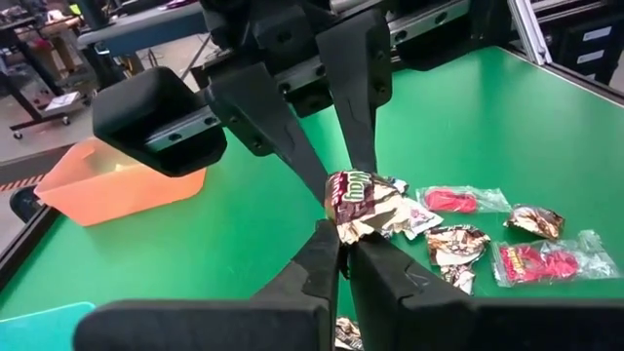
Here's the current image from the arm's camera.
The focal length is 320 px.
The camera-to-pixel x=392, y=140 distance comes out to 39.3 centimetres.
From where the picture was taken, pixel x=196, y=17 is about 76.6 centimetres away.
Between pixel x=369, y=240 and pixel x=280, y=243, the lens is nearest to pixel x=369, y=240.
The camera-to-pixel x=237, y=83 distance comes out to 12.7 centimetres.
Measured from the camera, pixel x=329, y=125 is 45.6 centimetres away.
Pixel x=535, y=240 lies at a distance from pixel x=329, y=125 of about 28.9 centimetres.
